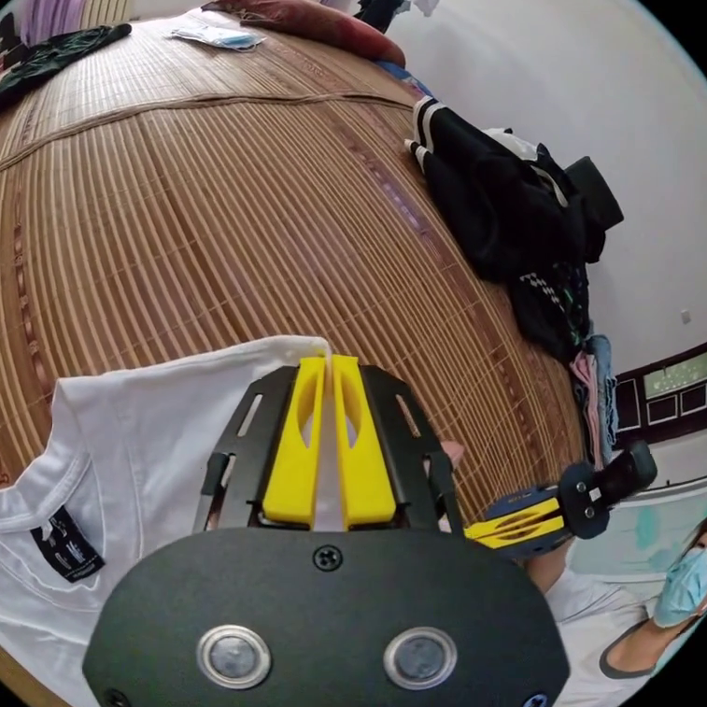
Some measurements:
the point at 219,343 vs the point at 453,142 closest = The point at 219,343
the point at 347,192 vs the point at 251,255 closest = The point at 251,255
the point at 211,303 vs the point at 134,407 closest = The point at 134,407
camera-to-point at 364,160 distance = 47 cm
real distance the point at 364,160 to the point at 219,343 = 47 cm
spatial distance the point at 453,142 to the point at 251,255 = 57 cm
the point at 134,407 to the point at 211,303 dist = 14 cm
